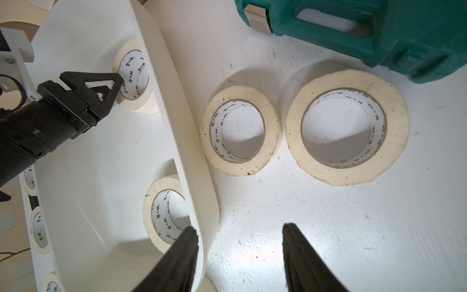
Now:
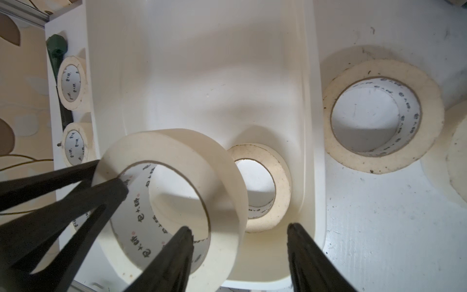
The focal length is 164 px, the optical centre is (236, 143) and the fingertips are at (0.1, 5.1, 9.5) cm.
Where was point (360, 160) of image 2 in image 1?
[239, 167]
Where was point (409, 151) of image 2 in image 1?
[265, 149]
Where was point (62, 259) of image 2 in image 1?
out of view
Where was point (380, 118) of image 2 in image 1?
[256, 127]
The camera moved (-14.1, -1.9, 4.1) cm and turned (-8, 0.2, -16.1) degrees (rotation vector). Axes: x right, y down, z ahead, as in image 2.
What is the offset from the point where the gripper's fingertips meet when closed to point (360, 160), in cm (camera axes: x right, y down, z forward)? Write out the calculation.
Same point in image 1: (239, 167)
Lens distortion: small
With the camera's turn undone = (239, 167) rotated by (8, -0.2, 16.1) degrees = (235, 144)
Disparity in x = 235 − 360 = -125 px
Pixels from centre = 235 − 236 = -1 px
Depth = (focal length × move right − pixels from centre × move ahead) / disparity = (164 × (-14.1) − (-1) × 4.1) / (-125) = (-2312.4 − (-4.1)) / (-125) = -2308.3 / (-125) = 18.5 cm
Right of the camera = (x − centre x) × depth / focal length = (360 − 236) × 18.5 / 164 = 14.0 cm
Down from the camera = (y − centre y) × depth / focal length = (160 − 143) × 18.5 / 164 = 1.9 cm
From the fingertips = (right, down, depth) − fingertips = (14.0, 1.9, 18.5) − (0.1, 5.1, 9.5) = (13.9, -3.2, 9.0) cm
Would the fingertips close on that exact spot? no
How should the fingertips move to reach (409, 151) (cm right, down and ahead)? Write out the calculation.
Same point in image 1: (265, 149)
Lens distortion: small
With the camera's turn undone = (265, 149) rotated by (8, -0.2, 16.1) degrees = (265, 134)
Disparity in x = 265 − 409 = -144 px
Pixels from centre = 265 − 236 = 29 px
Depth = (focal length × move right − pixels from centre × move ahead) / disparity = (164 × (-14.1) − 29 × 4.1) / (-144) = (-2312.4 − 118.9) / (-144) = -2431.3 / (-144) = 16.9 cm
Right of the camera = (x − centre x) × depth / focal length = (409 − 236) × 16.9 / 164 = 17.8 cm
Down from the camera = (y − centre y) × depth / focal length = (151 − 143) × 16.9 / 164 = 0.8 cm
From the fingertips = (right, down, depth) − fingertips = (17.8, 0.8, 16.9) − (0.1, 5.1, 9.5) = (17.7, -4.3, 7.4) cm
Would the fingertips close on that exact spot? no
